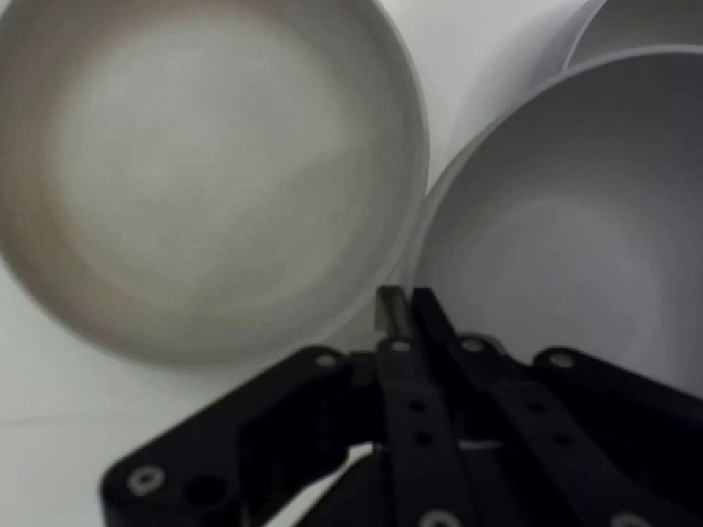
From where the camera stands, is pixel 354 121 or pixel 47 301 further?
pixel 354 121

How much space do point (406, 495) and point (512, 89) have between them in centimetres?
32.7

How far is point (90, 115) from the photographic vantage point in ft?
0.907

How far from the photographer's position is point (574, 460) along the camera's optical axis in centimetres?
8.5

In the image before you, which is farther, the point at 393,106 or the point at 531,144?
the point at 393,106

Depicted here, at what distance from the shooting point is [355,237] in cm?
31.5

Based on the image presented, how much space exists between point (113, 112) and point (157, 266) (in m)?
0.087

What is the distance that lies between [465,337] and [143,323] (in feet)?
0.682

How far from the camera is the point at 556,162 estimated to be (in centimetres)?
23.1

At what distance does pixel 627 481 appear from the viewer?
0.080m

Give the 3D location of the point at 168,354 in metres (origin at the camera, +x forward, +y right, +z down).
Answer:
(0.278, -0.097, 0.048)

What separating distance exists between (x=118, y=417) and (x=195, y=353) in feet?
0.305

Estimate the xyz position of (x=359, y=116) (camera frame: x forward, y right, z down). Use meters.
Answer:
(0.305, 0.004, -0.084)

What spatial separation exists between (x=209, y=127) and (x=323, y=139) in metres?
0.064

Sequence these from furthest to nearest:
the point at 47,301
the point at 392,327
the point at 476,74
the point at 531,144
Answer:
the point at 476,74 > the point at 47,301 > the point at 531,144 > the point at 392,327

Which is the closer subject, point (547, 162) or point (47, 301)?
point (547, 162)

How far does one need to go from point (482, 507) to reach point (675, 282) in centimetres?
22.0

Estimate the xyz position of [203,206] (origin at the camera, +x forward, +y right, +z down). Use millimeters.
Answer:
(303, -85, -33)

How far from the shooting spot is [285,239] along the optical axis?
0.315 meters

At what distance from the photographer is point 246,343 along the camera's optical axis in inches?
11.27

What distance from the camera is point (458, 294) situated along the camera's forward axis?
0.236m

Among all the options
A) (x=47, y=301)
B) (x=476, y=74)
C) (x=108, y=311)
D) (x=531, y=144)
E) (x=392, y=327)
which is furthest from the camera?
(x=476, y=74)

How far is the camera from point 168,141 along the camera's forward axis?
0.291 metres
